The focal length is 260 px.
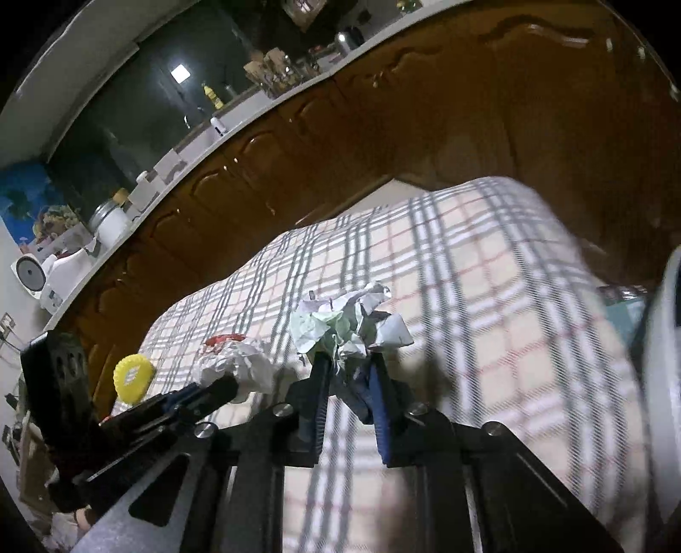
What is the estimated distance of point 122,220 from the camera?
106.7cm

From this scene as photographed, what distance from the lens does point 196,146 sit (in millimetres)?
1319

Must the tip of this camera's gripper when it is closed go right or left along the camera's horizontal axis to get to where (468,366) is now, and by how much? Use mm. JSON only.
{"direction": "right", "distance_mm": 65}

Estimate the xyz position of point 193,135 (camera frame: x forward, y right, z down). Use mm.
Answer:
(1282, -977, -1014)

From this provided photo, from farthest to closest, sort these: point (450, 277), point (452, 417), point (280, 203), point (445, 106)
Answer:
point (280, 203) > point (445, 106) > point (450, 277) > point (452, 417)

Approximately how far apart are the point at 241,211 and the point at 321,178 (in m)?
0.449

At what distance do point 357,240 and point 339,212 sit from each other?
1.227 metres

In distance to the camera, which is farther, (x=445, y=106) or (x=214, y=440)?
(x=445, y=106)

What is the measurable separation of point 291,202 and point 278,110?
0.497 metres

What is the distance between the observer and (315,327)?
0.399ft

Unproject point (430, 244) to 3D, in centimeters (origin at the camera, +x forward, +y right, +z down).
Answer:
(18.7, 6.6, -3.5)

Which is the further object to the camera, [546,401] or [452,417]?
[452,417]

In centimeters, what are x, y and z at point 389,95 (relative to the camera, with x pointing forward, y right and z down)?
(78.1, 17.7, -74.4)

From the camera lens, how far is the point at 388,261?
0.197 meters

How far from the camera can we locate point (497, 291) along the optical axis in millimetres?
139

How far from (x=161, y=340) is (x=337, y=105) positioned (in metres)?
1.290

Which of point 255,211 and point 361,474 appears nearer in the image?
point 361,474

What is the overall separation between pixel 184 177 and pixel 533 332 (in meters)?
1.416

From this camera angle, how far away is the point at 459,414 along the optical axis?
0.112 meters

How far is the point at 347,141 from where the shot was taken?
1.216 m

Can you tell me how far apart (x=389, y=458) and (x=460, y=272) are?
13.1 cm

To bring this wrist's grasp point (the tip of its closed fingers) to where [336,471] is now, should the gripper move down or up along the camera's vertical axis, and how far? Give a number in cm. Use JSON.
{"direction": "down", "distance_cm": 6.5}

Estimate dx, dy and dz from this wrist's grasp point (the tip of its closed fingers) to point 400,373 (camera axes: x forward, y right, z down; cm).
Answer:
(1.2, 3.2, 1.1)

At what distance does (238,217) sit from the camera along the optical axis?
4.074ft

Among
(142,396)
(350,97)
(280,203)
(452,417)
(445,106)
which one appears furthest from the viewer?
(280,203)

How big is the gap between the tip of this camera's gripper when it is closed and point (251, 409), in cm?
10.3

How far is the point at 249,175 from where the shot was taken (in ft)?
3.796
